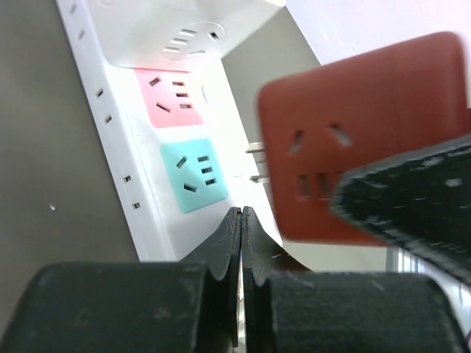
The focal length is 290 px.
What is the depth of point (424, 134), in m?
0.069
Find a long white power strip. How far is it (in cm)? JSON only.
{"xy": [165, 233], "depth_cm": 12.3}
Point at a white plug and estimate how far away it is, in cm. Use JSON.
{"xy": [164, 34], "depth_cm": 11.4}
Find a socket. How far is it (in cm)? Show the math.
Position in the image: (192, 165)
Edges: (184, 141), (206, 206)
Span in the image = √((206 − 184)² + (206 − 141)²) = 69 px
Actual span ≈ 3.3 cm
Depth = focal length × actual span / span in the image = 290 × 3.3 / 69 = 13.9 cm
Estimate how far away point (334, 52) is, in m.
0.406
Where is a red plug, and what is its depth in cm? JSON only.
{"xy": [339, 117], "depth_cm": 7.9}
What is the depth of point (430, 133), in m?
0.068
